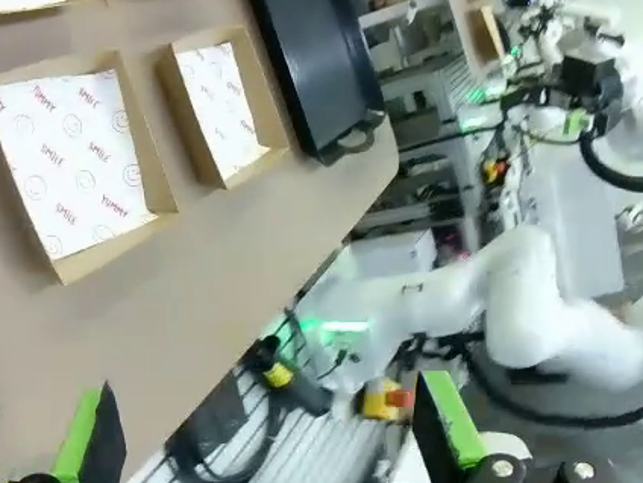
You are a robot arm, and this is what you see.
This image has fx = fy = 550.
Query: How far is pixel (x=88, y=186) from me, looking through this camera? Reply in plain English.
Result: I'd estimate 39.1 cm.
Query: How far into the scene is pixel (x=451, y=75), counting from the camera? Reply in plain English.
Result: Around 238.5 cm.
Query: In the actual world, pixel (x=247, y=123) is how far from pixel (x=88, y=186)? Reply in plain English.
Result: It comes to 24.3 cm.
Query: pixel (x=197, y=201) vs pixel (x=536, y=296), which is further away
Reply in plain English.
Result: That would be pixel (x=536, y=296).
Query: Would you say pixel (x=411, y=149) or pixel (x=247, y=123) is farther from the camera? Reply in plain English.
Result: Pixel (x=411, y=149) is farther.
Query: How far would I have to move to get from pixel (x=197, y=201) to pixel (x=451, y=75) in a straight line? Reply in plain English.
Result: Around 213.1 cm.
